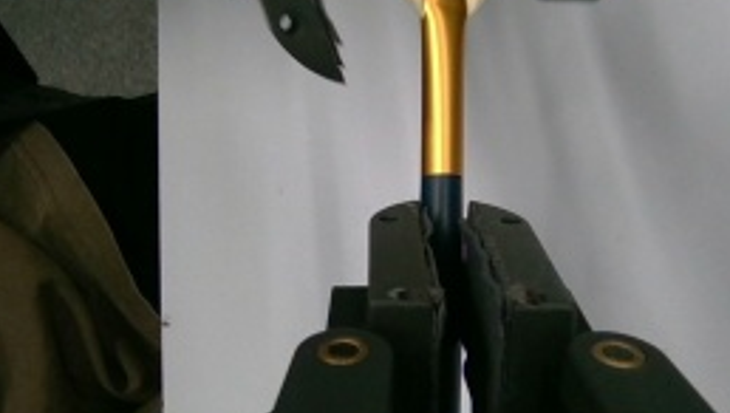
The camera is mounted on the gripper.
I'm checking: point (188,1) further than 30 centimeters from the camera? No
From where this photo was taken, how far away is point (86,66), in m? 1.078 meters
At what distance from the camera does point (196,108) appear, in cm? 23.8 centimeters
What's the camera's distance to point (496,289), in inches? 2.8 inches
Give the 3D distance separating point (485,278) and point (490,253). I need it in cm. 0.4 centimeters
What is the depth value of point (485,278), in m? 0.076 meters
